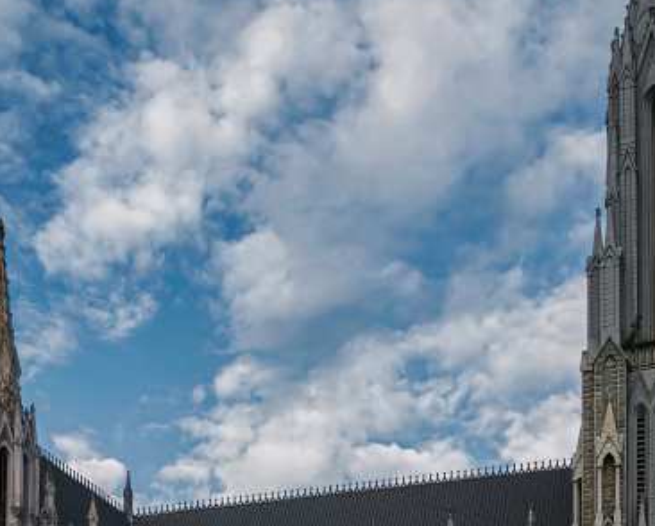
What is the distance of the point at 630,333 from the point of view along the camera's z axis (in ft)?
203

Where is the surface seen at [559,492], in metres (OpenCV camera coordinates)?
(8.57, 8.50, 67.30)

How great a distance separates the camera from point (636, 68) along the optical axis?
213 ft

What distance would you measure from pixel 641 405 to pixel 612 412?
3.84 feet

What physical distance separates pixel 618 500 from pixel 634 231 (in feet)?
31.6

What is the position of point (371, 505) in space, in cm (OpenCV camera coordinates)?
(172, 951, 7155)

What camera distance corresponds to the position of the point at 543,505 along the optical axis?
67.2 m

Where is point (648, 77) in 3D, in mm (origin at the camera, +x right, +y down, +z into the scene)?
(11345, -6536, 64593)

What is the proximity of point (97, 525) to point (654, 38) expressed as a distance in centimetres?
2672

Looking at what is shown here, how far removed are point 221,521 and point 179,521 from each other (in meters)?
2.02

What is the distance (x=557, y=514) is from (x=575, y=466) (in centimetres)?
546

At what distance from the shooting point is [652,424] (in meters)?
60.0

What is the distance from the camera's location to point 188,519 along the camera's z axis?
75569mm

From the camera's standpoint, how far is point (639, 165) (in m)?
63.7

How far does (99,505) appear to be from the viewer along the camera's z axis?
72794 millimetres

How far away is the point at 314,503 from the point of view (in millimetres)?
72978

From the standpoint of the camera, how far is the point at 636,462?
59938 mm
